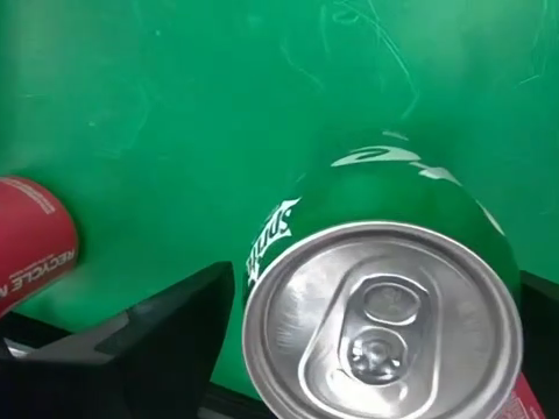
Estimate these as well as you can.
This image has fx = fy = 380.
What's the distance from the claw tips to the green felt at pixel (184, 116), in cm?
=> 12.8 centimetres
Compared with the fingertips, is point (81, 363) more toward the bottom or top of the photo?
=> bottom
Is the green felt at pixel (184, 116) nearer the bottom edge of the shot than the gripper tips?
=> no
